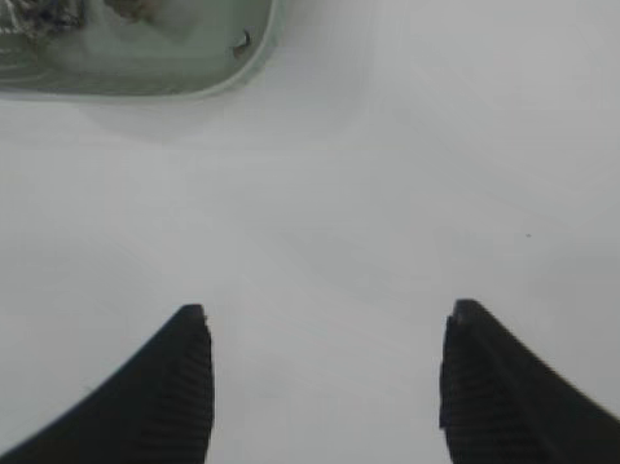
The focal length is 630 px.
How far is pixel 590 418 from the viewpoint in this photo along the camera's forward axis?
80 millimetres

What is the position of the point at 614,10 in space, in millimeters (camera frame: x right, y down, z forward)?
(151, -110, 307)

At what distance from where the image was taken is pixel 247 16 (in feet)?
1.031

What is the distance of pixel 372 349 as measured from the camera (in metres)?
0.335

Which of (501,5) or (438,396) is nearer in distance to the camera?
(501,5)

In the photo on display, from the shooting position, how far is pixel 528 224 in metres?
0.324

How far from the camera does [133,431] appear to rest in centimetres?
7.9

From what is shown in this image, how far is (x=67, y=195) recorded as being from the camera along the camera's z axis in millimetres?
332

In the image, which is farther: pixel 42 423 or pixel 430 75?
pixel 42 423

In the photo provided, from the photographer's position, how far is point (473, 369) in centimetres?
9.9

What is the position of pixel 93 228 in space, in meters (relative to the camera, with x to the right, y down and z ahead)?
(-0.111, -0.002, 0.334)

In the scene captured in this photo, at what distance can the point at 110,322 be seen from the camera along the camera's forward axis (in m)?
0.340

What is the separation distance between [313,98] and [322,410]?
162mm

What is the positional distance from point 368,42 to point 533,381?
256mm

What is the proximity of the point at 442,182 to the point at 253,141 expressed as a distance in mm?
99

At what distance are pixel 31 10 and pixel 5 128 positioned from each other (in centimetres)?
6.7

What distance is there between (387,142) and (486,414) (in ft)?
0.784

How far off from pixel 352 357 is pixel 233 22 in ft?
0.598

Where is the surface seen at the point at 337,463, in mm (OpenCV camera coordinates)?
(14, 121, 343)

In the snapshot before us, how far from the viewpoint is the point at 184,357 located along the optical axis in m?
0.099

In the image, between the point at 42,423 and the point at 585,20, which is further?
the point at 42,423
